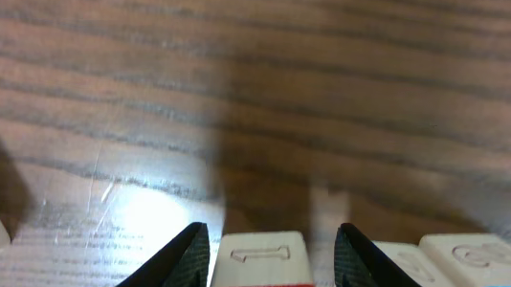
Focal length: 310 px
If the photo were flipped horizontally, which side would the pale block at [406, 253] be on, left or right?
left
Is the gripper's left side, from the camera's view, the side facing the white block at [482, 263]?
no
